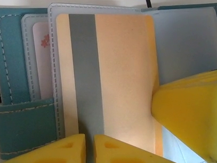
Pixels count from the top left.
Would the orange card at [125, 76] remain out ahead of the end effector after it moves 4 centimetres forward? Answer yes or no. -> no
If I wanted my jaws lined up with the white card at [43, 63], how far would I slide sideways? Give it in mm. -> 20 millimetres left to line up with the white card at [43, 63].
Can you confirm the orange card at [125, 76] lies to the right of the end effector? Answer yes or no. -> yes
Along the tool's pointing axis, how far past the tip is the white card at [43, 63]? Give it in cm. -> 1.4 centimetres more.
